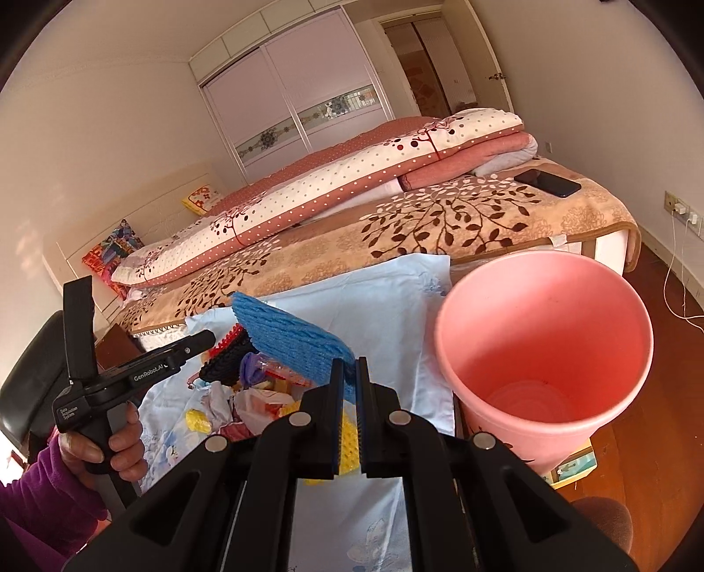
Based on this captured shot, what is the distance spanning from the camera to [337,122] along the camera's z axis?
2180mm

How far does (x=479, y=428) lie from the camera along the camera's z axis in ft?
0.683

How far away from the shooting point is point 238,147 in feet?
8.086

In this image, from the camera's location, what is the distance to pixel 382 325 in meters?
0.329

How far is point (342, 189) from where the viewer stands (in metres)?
0.626

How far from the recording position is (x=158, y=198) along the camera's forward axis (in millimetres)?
1528

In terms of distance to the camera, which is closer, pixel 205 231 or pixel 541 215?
pixel 541 215

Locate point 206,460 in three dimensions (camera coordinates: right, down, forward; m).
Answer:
(-0.038, 0.043, 0.055)

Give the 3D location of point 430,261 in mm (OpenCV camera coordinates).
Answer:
(116, -55, 377)

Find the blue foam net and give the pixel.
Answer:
[291,339]

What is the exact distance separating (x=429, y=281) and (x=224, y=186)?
252.1cm

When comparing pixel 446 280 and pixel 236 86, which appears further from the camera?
pixel 236 86

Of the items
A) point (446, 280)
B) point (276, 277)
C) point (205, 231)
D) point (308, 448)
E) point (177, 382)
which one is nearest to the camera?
point (308, 448)

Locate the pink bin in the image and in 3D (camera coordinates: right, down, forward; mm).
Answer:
(546, 352), at (284, 77, 312)

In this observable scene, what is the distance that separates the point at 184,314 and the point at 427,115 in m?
3.401

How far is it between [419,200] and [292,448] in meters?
0.568

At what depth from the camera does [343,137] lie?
2266 mm

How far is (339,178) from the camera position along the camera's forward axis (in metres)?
0.614

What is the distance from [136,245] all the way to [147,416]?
1.387m
